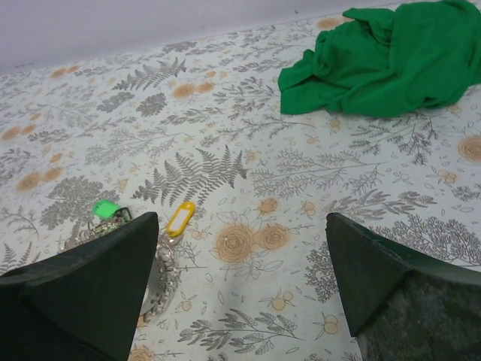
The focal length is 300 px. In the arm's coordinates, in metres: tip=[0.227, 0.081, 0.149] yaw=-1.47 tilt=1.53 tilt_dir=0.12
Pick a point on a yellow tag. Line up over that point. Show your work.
Yellow tag: at (184, 212)
Going straight down, the gripper lands at: (283, 302)
Offset right in the image ≈ -0.110 m
Offset up in the image ≈ 0.109 m
Image right, in the arm's axes = (cos(yaw), sin(yaw)) = (cos(-1.47), sin(-1.47)) = (0.101, -0.995)
Image up, in the arm's axes = (-sin(yaw), cos(yaw)) = (0.995, 0.101)
Move = offset right * image right + offset up * image up = -0.110 * (0.101, -0.995) + 0.109 * (0.995, 0.101) = (0.097, 0.120) m
New position = tip + move = (0.227, 0.081) + (0.097, 0.120) = (0.324, 0.201) m
Distance to move = sqrt(0.097^2 + 0.120^2) = 0.154 m
Lined up already (within 0.02 m)? 0.154 >= 0.02, so no
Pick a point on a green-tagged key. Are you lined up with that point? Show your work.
Green-tagged key: at (104, 208)
Going straight down, the gripper lands at: (283, 302)
Offset right in the image ≈ -0.222 m
Offset up in the image ≈ 0.128 m
Image right, in the arm's axes = (cos(yaw), sin(yaw)) = (cos(-1.47), sin(-1.47)) = (0.101, -0.995)
Image up, in the arm's axes = (-sin(yaw), cos(yaw)) = (0.995, 0.101)
Move = offset right * image right + offset up * image up = -0.222 * (0.101, -0.995) + 0.128 * (0.995, 0.101) = (0.105, 0.234) m
New position = tip + move = (0.227, 0.081) + (0.105, 0.234) = (0.332, 0.315) m
Distance to move = sqrt(0.105^2 + 0.234^2) = 0.256 m
Lined up (within 0.02 m)? 0.256 >= 0.02, so no
